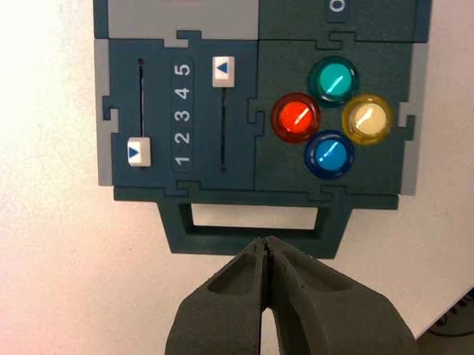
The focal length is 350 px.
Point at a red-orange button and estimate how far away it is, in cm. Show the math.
Pixel: (295, 118)
Edge pixels: (295, 92), (295, 143)
Apparent span = 143 - 92 = 51 px
Real span ≈ 3.4 cm
Distance from the camera = focal length × real span / apparent span = 350 × 3.4 / 51 = 23.3 cm
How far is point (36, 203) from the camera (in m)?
0.34
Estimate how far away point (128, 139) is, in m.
0.23
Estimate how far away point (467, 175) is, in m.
0.32
